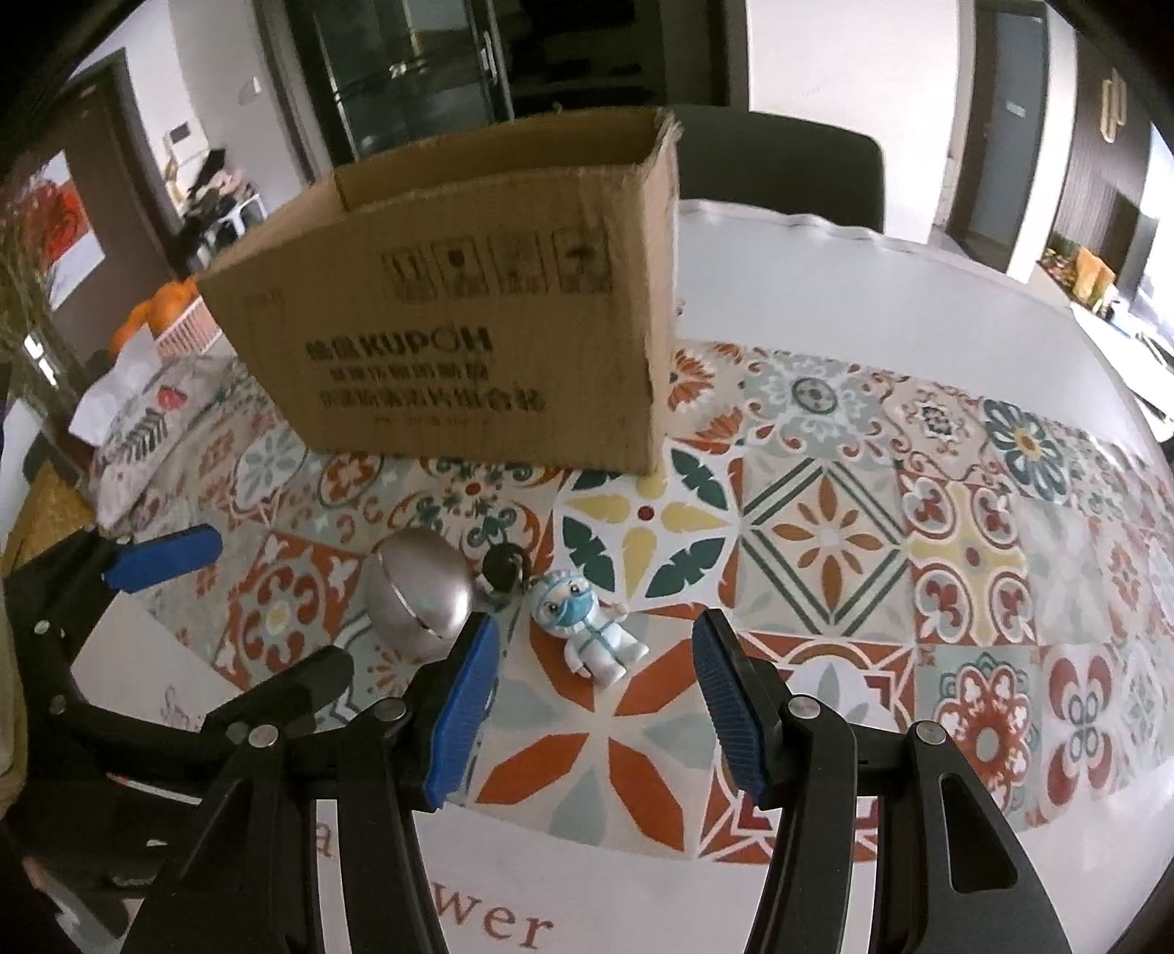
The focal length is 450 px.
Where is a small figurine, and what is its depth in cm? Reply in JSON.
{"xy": [601, 650], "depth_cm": 16.5}
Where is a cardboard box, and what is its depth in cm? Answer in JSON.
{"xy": [470, 296], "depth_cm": 14.5}
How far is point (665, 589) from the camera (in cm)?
19.3
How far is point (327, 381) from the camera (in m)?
0.199
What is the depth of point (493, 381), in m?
0.182
